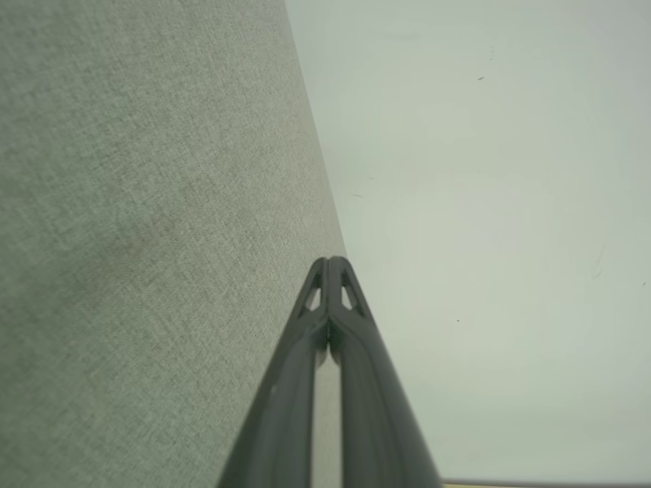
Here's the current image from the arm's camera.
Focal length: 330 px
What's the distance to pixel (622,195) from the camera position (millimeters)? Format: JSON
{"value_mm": 399}
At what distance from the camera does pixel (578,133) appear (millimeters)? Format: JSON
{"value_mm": 386}
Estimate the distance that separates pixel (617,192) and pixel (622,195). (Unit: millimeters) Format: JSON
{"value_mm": 8}
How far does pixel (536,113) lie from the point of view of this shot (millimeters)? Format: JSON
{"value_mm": 389}
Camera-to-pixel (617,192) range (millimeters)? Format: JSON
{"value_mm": 399}
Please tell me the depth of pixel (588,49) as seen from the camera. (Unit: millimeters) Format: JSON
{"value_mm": 360}
